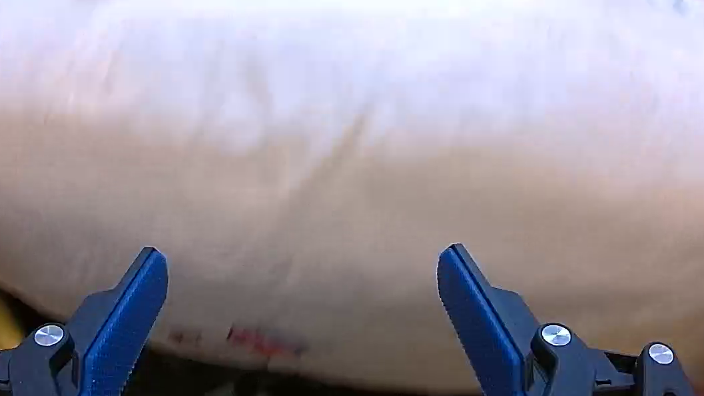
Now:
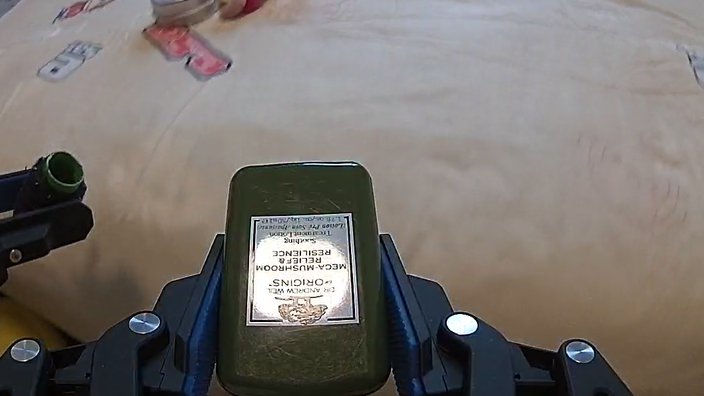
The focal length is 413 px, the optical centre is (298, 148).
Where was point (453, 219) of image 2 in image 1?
[412, 96]
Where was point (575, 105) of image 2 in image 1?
[531, 7]
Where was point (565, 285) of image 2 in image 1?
[543, 164]
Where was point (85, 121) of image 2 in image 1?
[19, 38]
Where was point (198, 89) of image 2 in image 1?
out of view
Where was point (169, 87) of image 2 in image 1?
out of view
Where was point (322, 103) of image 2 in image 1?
out of view
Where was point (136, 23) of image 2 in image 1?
out of view
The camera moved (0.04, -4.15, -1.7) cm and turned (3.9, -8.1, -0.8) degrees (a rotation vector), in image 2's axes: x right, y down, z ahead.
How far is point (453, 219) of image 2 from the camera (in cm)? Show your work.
Same point in image 1: (412, 96)
Lens distortion: too large to triangulate
Estimated depth ≈ 17.4 cm
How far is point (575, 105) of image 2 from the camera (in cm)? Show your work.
Same point in image 1: (531, 7)
Lens distortion: too large to triangulate
Estimated depth ≈ 20.4 cm
